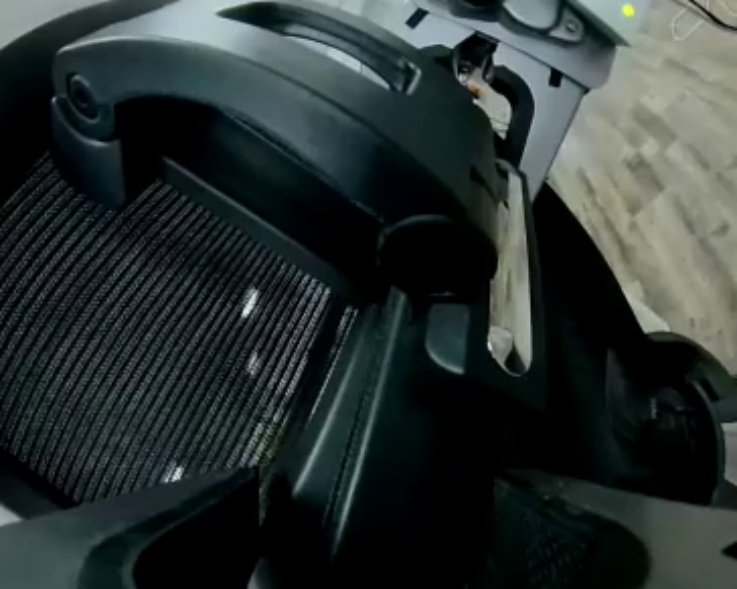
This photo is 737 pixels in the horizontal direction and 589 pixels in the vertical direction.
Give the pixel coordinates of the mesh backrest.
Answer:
(130, 332)

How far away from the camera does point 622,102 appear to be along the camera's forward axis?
1.60m

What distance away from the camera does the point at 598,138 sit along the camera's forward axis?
1.79m

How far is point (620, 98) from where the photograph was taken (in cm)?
163.9

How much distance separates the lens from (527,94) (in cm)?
13.9

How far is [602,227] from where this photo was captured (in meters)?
1.53

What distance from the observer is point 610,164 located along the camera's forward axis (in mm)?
1603

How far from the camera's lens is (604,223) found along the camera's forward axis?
5.001ft
